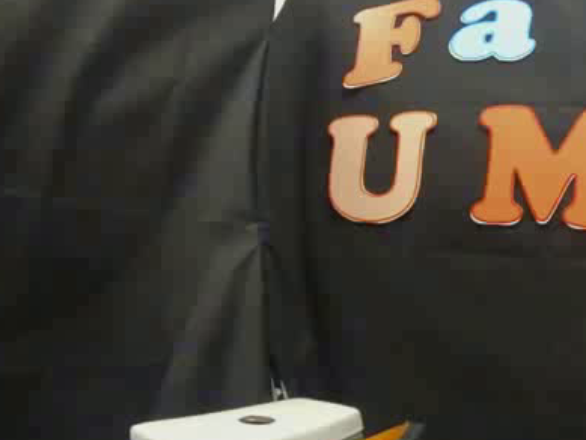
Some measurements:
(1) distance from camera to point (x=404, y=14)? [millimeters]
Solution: roughly 1402 mm
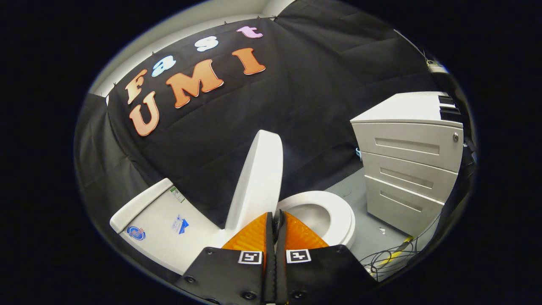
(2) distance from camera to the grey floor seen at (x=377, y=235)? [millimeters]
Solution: roughly 474 mm
